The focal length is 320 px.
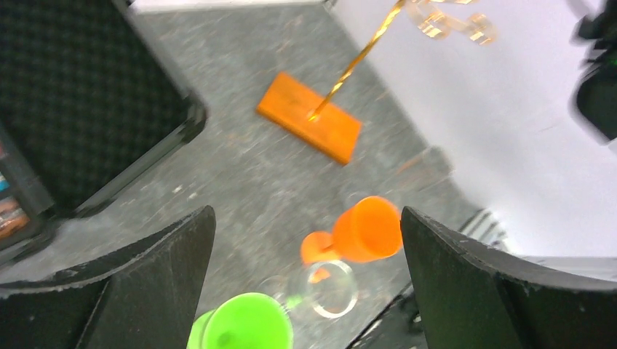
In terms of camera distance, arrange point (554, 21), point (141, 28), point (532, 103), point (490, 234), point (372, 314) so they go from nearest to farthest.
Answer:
1. point (141, 28)
2. point (372, 314)
3. point (554, 21)
4. point (532, 103)
5. point (490, 234)

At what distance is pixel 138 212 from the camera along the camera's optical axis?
44.4 centimetres

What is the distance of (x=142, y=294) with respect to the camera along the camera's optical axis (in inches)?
3.28

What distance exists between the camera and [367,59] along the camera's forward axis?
858mm

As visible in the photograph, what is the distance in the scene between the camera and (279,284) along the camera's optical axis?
0.492 meters

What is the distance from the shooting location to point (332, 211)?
0.596 metres

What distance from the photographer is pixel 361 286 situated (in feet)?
1.825

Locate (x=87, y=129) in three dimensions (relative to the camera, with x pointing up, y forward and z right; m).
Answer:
(0.056, 0.375, -0.272)

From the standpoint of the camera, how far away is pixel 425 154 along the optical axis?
79.9 cm

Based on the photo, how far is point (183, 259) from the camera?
11.1 centimetres

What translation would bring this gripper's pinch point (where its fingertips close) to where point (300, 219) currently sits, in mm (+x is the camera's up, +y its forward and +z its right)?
(-60, 408, -21)

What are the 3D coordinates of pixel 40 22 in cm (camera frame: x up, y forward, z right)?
(18.4, 37.5, -32.9)

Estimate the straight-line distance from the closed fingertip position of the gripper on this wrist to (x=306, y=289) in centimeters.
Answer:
20.6

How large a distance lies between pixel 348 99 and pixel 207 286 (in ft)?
1.683

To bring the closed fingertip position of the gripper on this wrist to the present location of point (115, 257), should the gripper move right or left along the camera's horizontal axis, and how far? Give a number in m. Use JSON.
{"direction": "left", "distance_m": 0.053}

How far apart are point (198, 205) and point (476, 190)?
688mm

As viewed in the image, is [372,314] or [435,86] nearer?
[372,314]

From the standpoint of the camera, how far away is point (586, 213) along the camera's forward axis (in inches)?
25.87

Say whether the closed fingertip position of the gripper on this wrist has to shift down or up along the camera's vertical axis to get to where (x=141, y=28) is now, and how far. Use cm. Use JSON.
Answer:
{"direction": "up", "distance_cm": 18.5}

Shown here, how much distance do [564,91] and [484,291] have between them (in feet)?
2.367

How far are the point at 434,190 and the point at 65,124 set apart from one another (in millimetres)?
709

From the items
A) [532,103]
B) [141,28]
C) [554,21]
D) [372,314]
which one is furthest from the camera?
[532,103]

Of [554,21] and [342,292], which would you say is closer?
[342,292]

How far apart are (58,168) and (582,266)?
96.8 cm

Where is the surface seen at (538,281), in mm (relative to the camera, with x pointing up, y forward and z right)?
(-22, 64, 46)

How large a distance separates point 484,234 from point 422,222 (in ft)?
2.501
